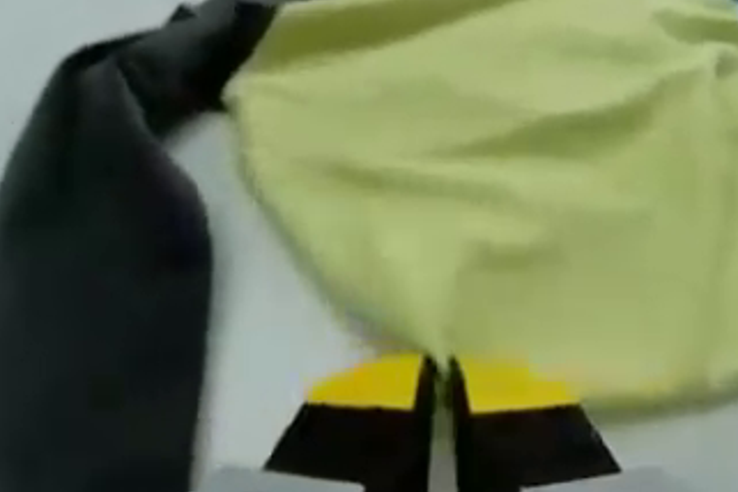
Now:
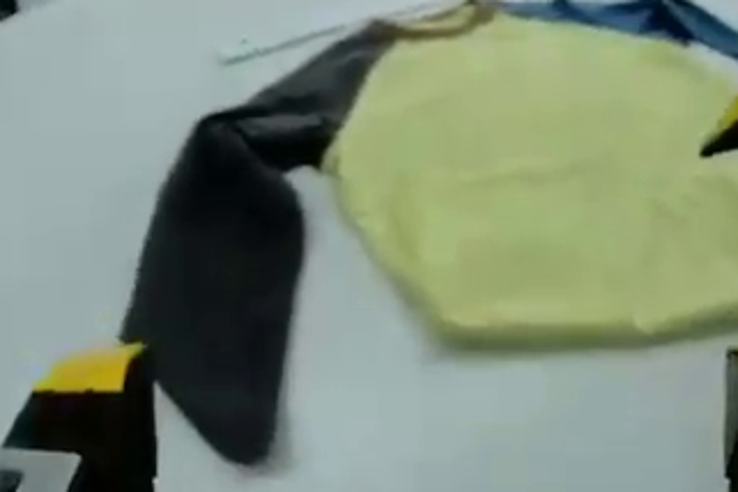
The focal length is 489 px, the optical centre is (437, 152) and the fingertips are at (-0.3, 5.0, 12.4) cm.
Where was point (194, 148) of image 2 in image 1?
[59, 99]
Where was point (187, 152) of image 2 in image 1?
[50, 104]
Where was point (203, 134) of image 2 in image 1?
[73, 79]
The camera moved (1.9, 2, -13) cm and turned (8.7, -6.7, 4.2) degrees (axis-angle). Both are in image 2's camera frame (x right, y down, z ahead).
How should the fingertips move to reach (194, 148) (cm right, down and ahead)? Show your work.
Same point in image 1: (59, 99)
Lens distortion: too large to triangulate
Depth ≈ 29.6 cm
Right of the camera ≈ -16.1 cm
Down from the camera ≈ -0.2 cm
Offset = (right, down, depth) - fingertips = (-16.1, -0.2, 29.6) - (-0.3, 5.0, 12.4) = (-15.8, -5.2, 17.2) cm
Between the fingers? no
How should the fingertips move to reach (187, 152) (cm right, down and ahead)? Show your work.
Same point in image 1: (50, 104)
Lens distortion: too large to triangulate
Depth ≈ 29.8 cm
Right of the camera ≈ -16.8 cm
Down from the camera ≈ 0.1 cm
Offset = (right, down, depth) - fingertips = (-16.8, 0.1, 29.8) - (-0.3, 5.0, 12.4) = (-16.5, -4.9, 17.4) cm
Between the fingers? no
